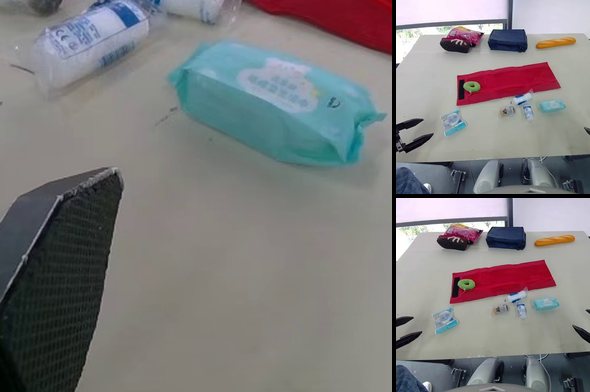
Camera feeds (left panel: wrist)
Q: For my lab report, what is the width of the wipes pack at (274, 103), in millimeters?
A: 50
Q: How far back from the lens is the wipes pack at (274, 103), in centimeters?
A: 22.9
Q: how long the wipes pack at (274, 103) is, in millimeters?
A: 94
